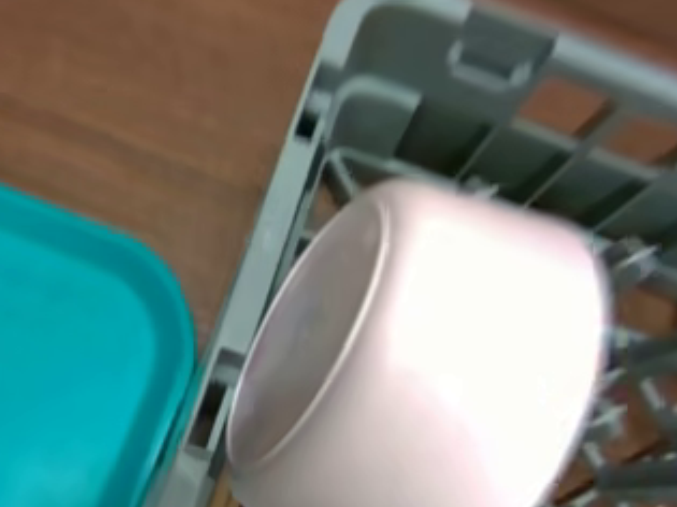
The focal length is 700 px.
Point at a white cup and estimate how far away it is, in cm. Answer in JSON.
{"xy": [418, 383], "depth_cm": 14.7}
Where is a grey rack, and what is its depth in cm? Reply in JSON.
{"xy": [433, 67], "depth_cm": 23.9}
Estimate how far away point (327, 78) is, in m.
0.213
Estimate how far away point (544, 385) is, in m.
0.144
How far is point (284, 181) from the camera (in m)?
0.196
